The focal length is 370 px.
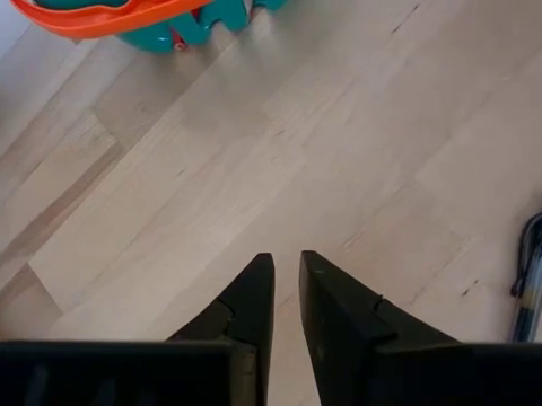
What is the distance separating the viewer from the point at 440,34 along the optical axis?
21.7cm

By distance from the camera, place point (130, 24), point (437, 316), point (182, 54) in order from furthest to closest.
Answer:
point (182, 54) → point (437, 316) → point (130, 24)

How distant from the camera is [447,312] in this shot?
196 mm

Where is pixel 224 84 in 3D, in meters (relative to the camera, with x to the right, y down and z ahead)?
(-0.031, -0.077, 0.236)

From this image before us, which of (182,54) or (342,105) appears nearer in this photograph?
(342,105)

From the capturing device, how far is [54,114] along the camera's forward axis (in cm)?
25.7

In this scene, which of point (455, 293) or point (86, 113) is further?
point (86, 113)

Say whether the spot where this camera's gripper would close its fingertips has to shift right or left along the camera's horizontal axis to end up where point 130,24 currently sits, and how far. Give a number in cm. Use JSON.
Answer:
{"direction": "left", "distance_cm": 6.6}

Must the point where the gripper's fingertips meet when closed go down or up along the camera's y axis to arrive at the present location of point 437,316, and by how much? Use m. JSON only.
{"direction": "down", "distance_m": 0.039}

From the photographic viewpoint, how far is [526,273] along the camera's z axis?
188 mm

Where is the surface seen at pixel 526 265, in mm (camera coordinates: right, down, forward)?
(126, 31, 189)

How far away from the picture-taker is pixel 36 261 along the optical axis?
0.797 feet

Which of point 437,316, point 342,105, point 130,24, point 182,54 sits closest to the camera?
point 130,24

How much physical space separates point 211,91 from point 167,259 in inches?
4.42

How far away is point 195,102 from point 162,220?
0.081 m

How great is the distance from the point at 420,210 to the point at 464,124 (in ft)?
0.174

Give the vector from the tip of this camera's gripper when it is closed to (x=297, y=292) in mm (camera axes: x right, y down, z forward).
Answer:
(13, 31, 100)

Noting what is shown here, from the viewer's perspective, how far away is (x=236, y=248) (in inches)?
8.65

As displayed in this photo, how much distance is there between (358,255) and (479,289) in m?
0.062

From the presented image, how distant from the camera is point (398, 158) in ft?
0.694

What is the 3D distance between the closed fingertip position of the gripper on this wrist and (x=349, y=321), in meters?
0.043

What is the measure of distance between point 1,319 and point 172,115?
18.8 centimetres

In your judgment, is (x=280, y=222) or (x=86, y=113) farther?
(x=86, y=113)

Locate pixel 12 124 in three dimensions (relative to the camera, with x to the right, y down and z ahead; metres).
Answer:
(-0.197, -0.060, 0.263)

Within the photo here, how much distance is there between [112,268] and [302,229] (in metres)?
0.126

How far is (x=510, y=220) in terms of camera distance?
197 mm

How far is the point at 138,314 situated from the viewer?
0.737 feet
